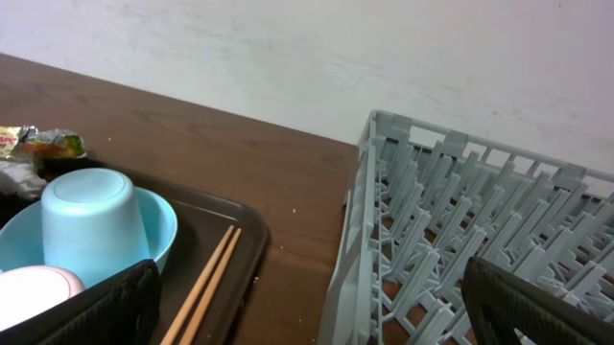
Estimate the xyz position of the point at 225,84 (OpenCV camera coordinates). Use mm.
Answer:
(-152, -168, 603)

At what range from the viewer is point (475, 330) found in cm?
8.9

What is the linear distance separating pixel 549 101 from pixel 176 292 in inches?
25.33

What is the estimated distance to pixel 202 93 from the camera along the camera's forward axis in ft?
2.022

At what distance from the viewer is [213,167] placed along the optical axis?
1.460 ft

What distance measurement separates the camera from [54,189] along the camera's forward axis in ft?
0.705

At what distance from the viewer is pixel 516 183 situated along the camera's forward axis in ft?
1.402

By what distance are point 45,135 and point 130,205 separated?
183mm

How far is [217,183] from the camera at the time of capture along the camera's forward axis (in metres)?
0.413

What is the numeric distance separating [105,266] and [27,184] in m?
0.177

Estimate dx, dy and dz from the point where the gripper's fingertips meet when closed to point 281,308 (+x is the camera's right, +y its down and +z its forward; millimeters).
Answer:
(-20, 88, 183)

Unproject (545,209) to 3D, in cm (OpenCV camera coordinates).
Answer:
(29.2, 4.6, 37.3)

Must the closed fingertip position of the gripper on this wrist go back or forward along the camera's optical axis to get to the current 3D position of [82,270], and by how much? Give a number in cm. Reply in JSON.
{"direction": "forward", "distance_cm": 11.7}

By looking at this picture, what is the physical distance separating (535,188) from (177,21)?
0.634m

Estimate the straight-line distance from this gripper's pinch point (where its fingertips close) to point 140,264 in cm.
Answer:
4.7

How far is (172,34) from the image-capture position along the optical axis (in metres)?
0.572

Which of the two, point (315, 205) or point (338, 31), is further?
point (338, 31)

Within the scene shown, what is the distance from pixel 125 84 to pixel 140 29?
120 millimetres

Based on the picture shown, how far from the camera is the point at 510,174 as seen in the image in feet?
1.426

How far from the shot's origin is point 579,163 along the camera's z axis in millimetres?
578

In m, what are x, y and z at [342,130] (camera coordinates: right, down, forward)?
(0.076, -0.079, 0.613)

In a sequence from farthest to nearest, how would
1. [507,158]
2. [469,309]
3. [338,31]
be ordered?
[338,31] > [507,158] > [469,309]

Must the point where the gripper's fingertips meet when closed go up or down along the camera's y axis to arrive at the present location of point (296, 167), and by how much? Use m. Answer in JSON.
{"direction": "up", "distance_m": 0.041}

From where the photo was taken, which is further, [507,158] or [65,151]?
[507,158]

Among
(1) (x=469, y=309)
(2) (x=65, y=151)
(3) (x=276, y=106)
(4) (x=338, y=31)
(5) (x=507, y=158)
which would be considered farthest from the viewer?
(3) (x=276, y=106)

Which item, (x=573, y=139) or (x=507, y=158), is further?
(x=573, y=139)

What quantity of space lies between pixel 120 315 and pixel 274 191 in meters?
0.353
